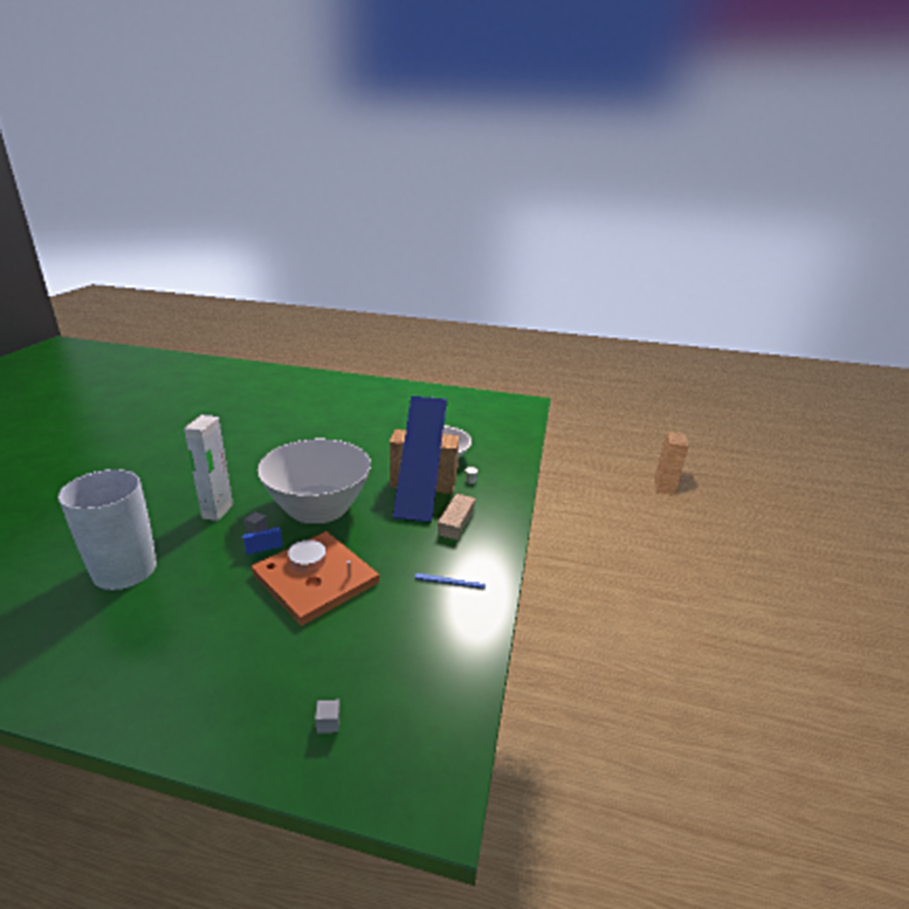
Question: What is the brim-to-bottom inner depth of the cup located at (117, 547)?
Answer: 13.8 centimeters

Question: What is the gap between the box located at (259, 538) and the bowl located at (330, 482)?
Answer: 3.8 centimeters

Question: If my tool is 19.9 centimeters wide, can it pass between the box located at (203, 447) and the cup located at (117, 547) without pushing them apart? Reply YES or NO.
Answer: NO

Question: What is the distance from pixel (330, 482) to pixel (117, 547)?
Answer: 36.8 centimeters

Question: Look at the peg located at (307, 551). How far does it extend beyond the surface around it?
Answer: 1.5 centimeters

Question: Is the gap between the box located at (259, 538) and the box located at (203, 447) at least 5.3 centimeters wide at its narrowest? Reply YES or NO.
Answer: YES

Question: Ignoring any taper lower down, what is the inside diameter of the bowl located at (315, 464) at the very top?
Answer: 18.0 centimeters

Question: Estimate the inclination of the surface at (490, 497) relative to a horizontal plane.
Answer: 0 deg

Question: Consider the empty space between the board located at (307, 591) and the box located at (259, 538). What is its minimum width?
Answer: 2.9 centimeters

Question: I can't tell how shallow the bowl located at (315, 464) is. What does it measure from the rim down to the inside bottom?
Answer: 7.5 centimeters

